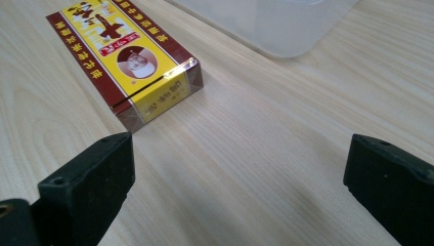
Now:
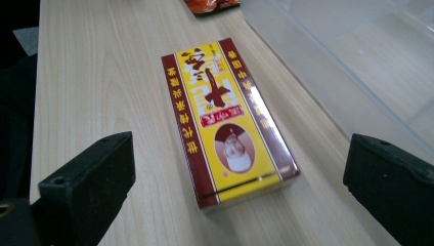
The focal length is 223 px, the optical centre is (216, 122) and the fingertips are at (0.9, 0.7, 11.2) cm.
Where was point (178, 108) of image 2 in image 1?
[75, 50]
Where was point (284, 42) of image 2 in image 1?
out of view
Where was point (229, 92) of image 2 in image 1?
[123, 25]
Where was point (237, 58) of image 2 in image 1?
[125, 0]
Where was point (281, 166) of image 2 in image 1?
[183, 61]
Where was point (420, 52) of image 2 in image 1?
out of view
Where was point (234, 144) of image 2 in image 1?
[137, 59]
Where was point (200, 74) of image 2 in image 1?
[91, 20]
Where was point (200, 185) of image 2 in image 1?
[111, 97]
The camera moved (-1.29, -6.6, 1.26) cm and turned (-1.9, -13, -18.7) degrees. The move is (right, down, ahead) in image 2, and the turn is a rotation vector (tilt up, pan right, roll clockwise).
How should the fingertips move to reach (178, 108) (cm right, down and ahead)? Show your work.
Same point in image 1: (75, 50)
Lens distortion: small
Corrected for the turn = (75, 50) rotated by (1.9, 13, 18.7) degrees = (164, 19)
Shift in y = 19 - 108 = -89 px
Pixels from centre = 19 - 122 = -103 px
Depth = (focal length · move down - pixels from centre · move ahead) / shift = (223 · (-6.6) - (-103) · 1.26) / (-89) = (-1471.8 - (-129.78)) / (-89) = -1342.02 / (-89) = 15.1 cm
Right of the camera = (x - centre x) · depth / focal length = (178 - 216) · 15.1 / 223 = -2.6 cm
Down from the camera = (y - centre y) · depth / focal length = (108 - 122) · 15.1 / 223 = -0.9 cm
From the fingertips = (right, down, depth) - fingertips = (-2.6, -0.9, 15.1) - (0.9, 0.7, 11.2) = (-3.5, -1.6, 3.9) cm
Would the fingertips close on that exact spot? no
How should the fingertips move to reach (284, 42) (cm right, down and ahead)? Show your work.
Same point in image 1: out of view, so can't triangulate
Depth by eye ≈ 16.6 cm
Right of the camera = (x - centre x) · depth / focal length = (284 - 216) · 16.6 / 223 = 5.1 cm
Down from the camera = (y - centre y) · depth / focal length = (42 - 122) · 16.6 / 223 = -6.0 cm
From the fingertips = (right, down, depth) - fingertips = (5.1, -6.0, 16.6) - (0.9, 0.7, 11.2) = (4.2, -6.7, 5.4) cm
Would the fingertips close on that exact spot? no
